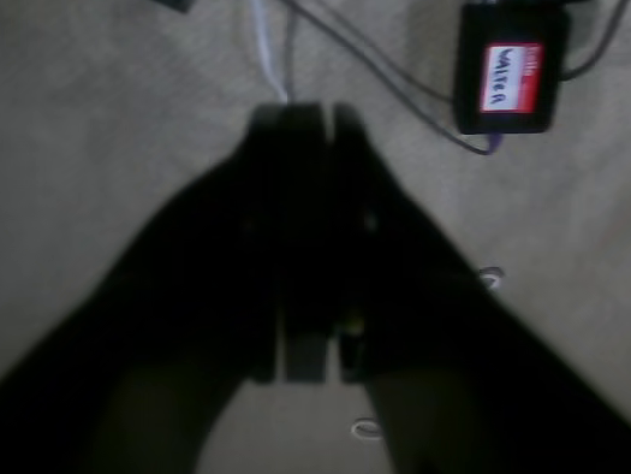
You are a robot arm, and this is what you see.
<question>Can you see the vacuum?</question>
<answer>no</answer>
<question>How far apart are the name label at <510, 83> and point <179, 63> in real space, point to point in metres?</question>
<answer>0.332 meters</answer>
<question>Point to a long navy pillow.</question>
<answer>I can't find the long navy pillow in this picture.</answer>
